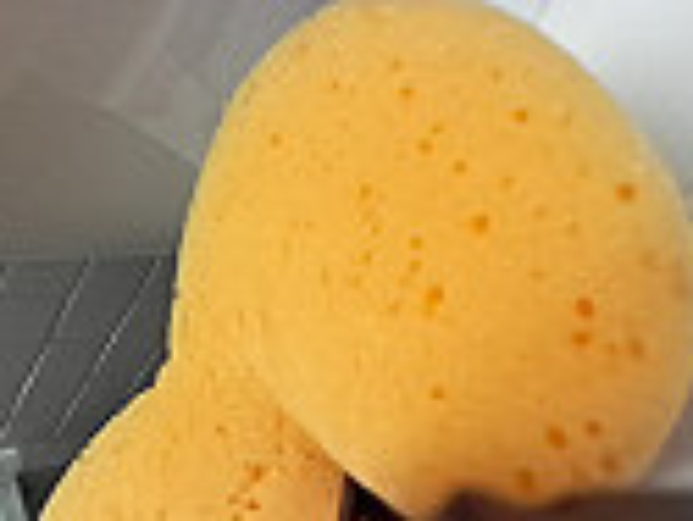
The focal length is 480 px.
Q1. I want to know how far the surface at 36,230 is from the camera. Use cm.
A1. 26.9 centimetres.

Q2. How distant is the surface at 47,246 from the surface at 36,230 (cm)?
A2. 1.5 centimetres.

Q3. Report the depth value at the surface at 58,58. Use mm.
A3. 212 millimetres.

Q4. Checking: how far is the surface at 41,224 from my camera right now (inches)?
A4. 10.6 inches.

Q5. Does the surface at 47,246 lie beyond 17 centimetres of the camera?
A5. Yes.

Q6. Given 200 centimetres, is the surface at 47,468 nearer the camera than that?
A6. Yes.

